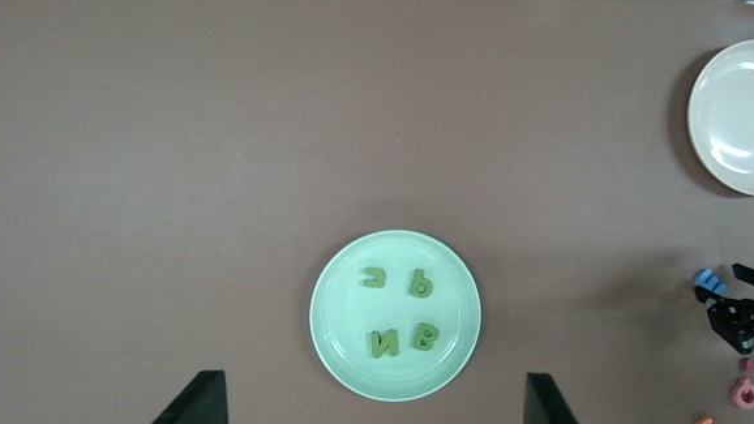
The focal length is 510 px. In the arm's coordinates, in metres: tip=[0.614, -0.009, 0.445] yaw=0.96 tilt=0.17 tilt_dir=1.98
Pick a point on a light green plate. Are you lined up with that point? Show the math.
Light green plate: at (395, 305)
Spot straight below the gripper: (367, 283)
Error right in the picture ~ 0.034 m
Error up in the picture ~ -0.028 m
Picture right, in the arm's axes = (cos(yaw), sin(yaw)) = (cos(0.96), sin(0.96)) = (0.574, 0.819)
Picture up, in the arm's axes = (-sin(yaw), cos(yaw)) = (-0.819, 0.574)
Move = error right * picture right + error up * picture up = 0.034 * (0.574, 0.819) + (-0.028) * (-0.819, 0.574) = (0.042, 0.012) m
Target = tip + move = (0.614, -0.009) + (0.042, 0.012) = (0.656, 0.003) m
Length of the move = sqrt(0.042**2 + 0.012**2) = 0.044 m
Lined up (within 0.02 m)? 0.044 >= 0.02, so no
